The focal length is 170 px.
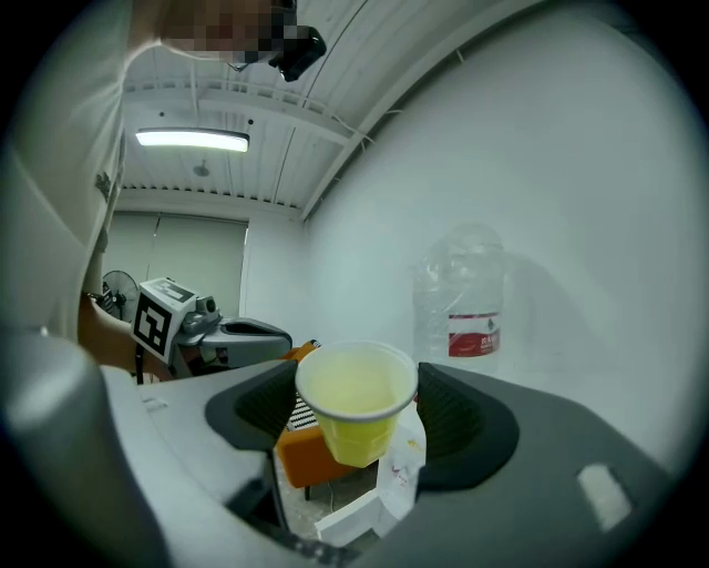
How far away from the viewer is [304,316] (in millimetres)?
2727

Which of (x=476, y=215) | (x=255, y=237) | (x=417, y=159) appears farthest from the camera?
(x=255, y=237)

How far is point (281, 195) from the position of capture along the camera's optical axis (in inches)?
98.44

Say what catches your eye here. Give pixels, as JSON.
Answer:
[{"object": "flimsy cup", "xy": [355, 408]}]

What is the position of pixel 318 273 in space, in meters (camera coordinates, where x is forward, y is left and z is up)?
(2.239, 0.552, 0.096)

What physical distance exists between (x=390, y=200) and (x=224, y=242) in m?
2.893

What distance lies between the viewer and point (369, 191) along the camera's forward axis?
1367 mm

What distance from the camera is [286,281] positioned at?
269.5cm

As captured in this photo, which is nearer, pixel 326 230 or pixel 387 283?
pixel 387 283

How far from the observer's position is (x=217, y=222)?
2387mm

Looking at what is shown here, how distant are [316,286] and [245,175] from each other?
1.925 m

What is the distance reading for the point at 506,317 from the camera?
0.500 m

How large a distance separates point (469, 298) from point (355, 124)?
1762 mm

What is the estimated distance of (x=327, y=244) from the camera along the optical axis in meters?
2.060

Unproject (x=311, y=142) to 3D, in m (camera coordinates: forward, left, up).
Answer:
(1.531, 0.529, 1.542)

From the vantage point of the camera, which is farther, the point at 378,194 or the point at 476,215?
the point at 378,194

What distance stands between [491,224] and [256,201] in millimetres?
3269

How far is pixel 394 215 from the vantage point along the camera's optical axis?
1.084m
